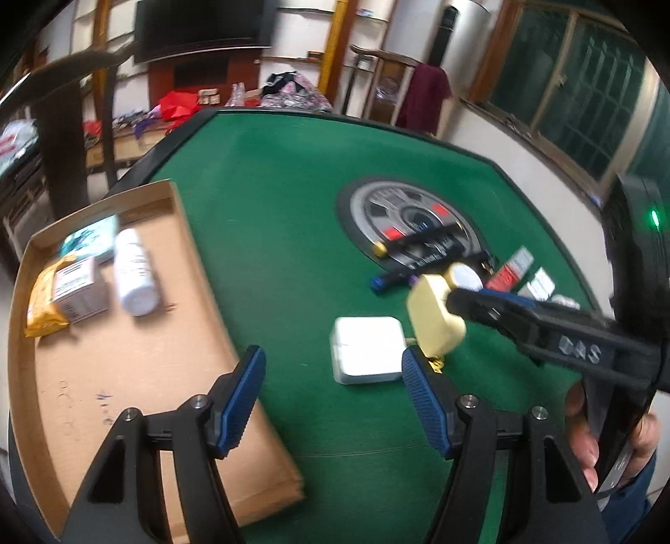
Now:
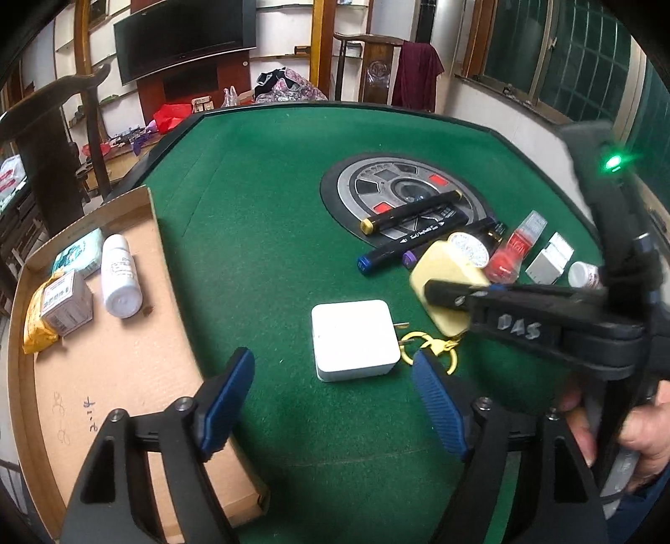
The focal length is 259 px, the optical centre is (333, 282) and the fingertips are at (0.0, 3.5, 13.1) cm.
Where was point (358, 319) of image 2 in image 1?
[375, 331]
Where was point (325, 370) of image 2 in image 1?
[349, 374]
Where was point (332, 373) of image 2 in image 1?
[353, 377]
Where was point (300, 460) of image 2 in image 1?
[320, 452]
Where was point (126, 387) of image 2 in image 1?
[142, 384]
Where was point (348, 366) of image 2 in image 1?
[366, 372]
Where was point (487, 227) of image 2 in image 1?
[481, 260]
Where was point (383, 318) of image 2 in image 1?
[395, 333]
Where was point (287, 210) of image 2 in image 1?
[304, 223]
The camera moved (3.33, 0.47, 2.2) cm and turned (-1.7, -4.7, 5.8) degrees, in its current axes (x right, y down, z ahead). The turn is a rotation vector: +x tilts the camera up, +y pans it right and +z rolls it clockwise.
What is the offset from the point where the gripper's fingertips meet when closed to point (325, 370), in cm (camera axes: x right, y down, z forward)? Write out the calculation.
In image 1: (349, 374)
Lens distortion: small
With the camera's turn undone = (349, 374) rotated by (1.7, 4.7, -5.8) degrees = (379, 363)
Disparity in x = 379 - 325 = 54 px
Pixels from centre = 379 - 333 = 46 px
Depth = (focal length · move right - pixels from centre · move ahead) / disparity = (259 · 3.33 - 46 · 2.2) / 54 = (862.47 - 101.2) / 54 = 761.27 / 54 = 14.1 cm
Right of the camera ≈ -0.4 cm
Down from the camera ≈ 5.0 cm
Offset = (right, down, depth) - fingertips = (-0.4, 5.0, 14.1) - (0.0, 3.5, 13.1) = (-0.4, 1.5, 1.0) cm
Would the fingertips close on that exact spot? maybe
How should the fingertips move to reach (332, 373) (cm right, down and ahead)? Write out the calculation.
In image 1: (353, 377)
Lens distortion: small
With the camera's turn undone = (353, 377) rotated by (1.7, 4.7, -5.8) degrees = (383, 366)
Disparity in x = 383 - 332 = 51 px
Pixels from centre = 383 - 333 = 50 px
Depth = (focal length · move right - pixels from centre · move ahead) / disparity = (259 · 3.33 - 50 · 2.2) / 51 = (862.47 - 110) / 51 = 752.47 / 51 = 14.8 cm
Right of the camera ≈ -0.1 cm
Down from the camera ≈ 5.4 cm
Offset = (right, down, depth) - fingertips = (-0.1, 5.4, 14.8) - (0.0, 3.5, 13.1) = (-0.1, 1.9, 1.7) cm
Would the fingertips close on that exact spot? no
